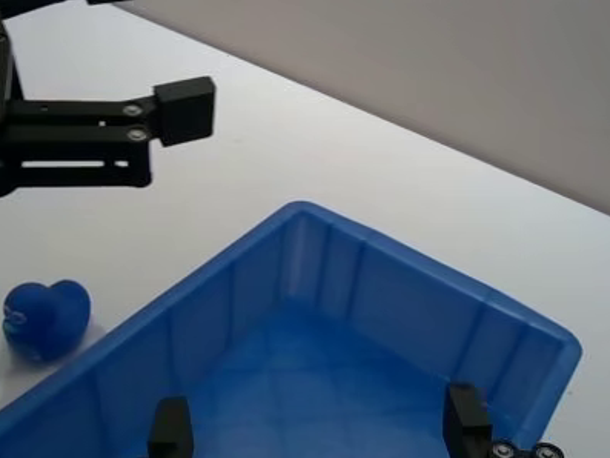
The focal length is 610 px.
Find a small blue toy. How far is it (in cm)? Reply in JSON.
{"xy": [45, 325], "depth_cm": 32.4}
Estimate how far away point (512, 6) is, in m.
0.494
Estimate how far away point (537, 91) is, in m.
0.515
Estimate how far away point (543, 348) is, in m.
0.303
